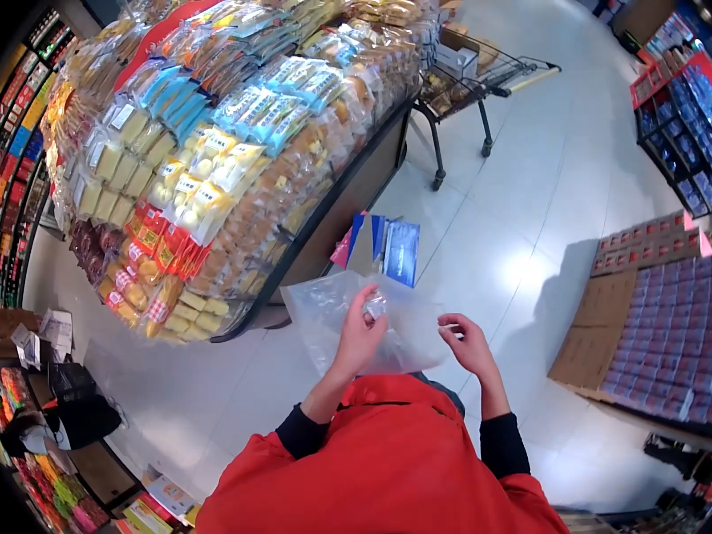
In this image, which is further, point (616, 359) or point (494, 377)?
point (616, 359)

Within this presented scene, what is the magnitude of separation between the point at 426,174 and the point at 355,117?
1029mm

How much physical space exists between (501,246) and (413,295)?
68.8cm

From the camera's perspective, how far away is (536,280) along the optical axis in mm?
1539

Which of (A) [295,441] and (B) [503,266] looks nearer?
(A) [295,441]

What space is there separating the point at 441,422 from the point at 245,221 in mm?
601

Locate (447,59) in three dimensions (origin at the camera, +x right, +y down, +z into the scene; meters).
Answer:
(0.425, -1.011, 0.992)

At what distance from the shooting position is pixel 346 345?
418mm

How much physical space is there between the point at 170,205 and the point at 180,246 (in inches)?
4.16

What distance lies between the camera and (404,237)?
1.18 metres

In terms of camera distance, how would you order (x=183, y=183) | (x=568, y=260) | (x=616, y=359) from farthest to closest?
(x=568, y=260)
(x=616, y=359)
(x=183, y=183)

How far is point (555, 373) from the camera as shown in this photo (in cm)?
131.1

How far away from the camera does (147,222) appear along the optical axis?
528 mm

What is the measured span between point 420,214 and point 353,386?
1.27 meters

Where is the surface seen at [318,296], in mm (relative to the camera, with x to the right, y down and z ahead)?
(-90, 71, 644)

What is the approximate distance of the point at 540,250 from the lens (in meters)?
1.57

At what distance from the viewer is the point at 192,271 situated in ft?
1.82

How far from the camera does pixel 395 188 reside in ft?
5.41

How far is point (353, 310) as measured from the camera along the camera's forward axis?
1.485ft

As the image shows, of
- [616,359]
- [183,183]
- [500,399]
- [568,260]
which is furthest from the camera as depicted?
[568,260]

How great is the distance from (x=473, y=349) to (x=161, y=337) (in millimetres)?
747

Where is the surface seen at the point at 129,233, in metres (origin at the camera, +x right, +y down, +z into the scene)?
(-0.596, -0.084, 0.529)
